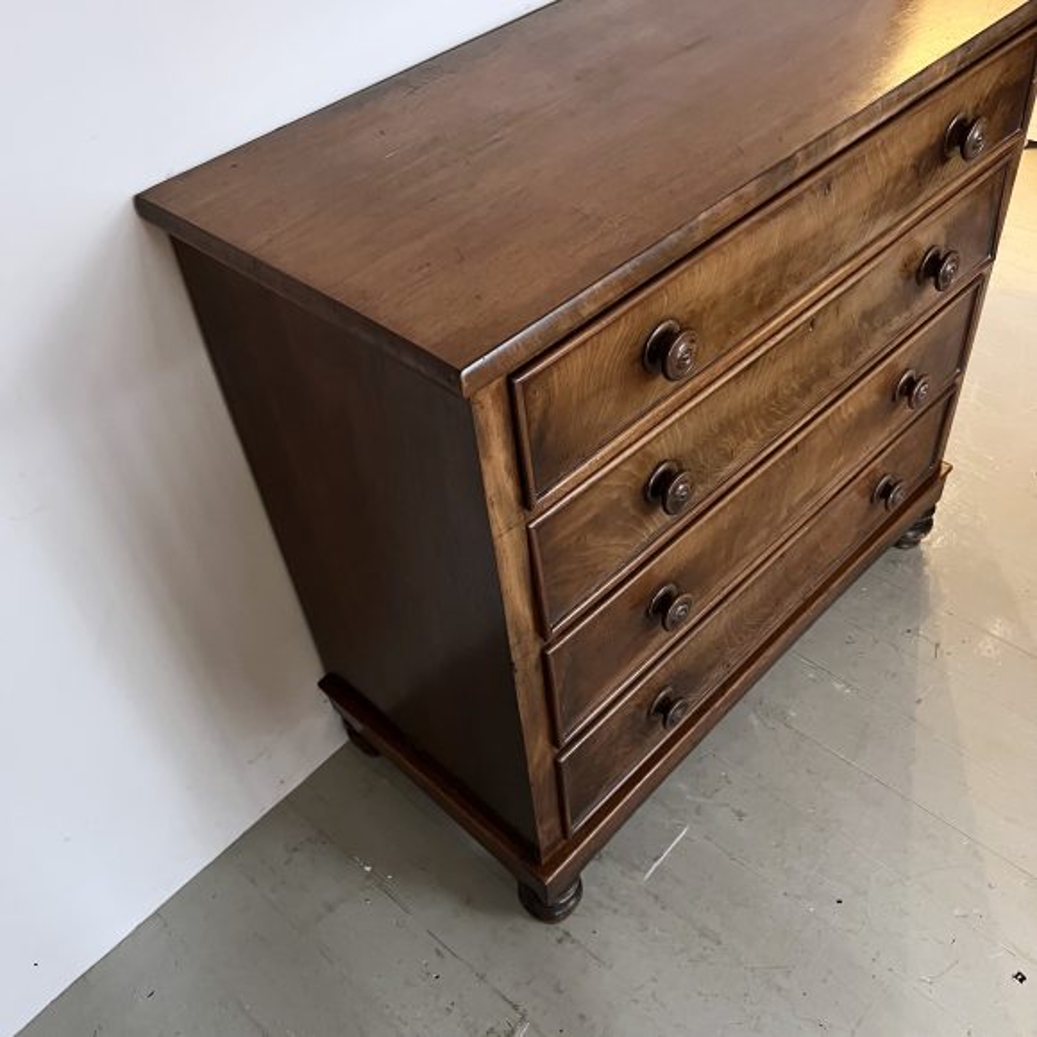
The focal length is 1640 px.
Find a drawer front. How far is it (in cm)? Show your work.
Pixel: (753, 272)
Edge pixels: (524, 444), (1032, 65)
Apparent size = √((1032 − 524)² + (444 − 65)²) = 634 px
Real size ≈ 72.9 cm
Depth = focal length × real size ÷ apparent size = 1640 × 72.9 ÷ 634 = 188.6 cm
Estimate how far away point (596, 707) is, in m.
2.091
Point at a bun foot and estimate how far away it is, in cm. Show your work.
Pixel: (551, 907)
Edge pixels: (522, 905), (580, 900)
Apparent size = √((580 − 522)² + (905 − 900)²) = 58 px
Real size ≈ 8.1 cm
Depth = focal length × real size ÷ apparent size = 1640 × 8.1 ÷ 58 = 229.0 cm
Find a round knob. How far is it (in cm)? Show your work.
Pixel: (671, 351)
Edge pixels: (666, 320), (674, 379)
Apparent size = √((674 − 666)² + (379 − 320)²) = 60 px
Real size ≈ 6.5 cm
Depth = focal length × real size ÷ apparent size = 1640 × 6.5 ÷ 60 = 177.7 cm
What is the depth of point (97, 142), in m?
1.846
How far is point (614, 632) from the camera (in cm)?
203.5
